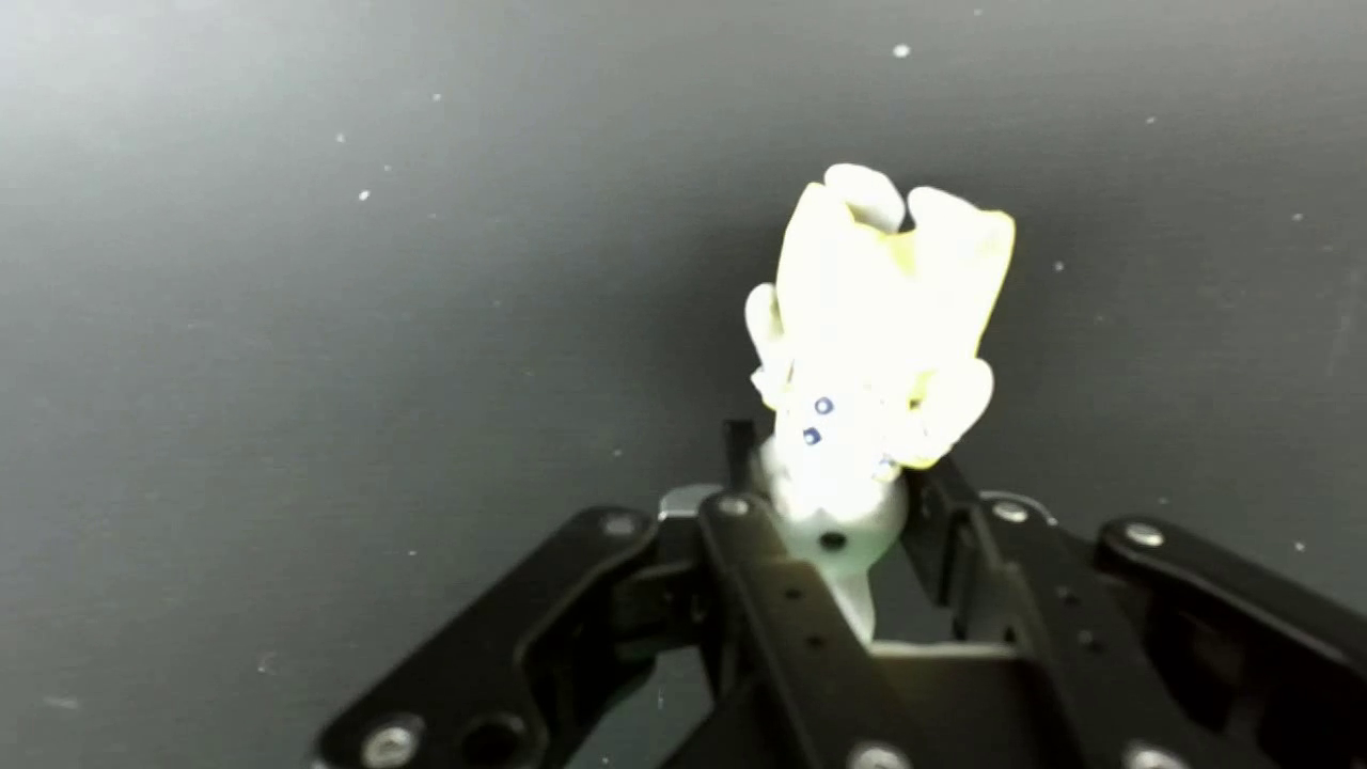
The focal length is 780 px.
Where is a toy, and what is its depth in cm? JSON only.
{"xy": [881, 311], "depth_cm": 13.9}
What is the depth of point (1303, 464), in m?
0.193
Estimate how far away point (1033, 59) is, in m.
0.162
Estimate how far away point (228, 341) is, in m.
0.194
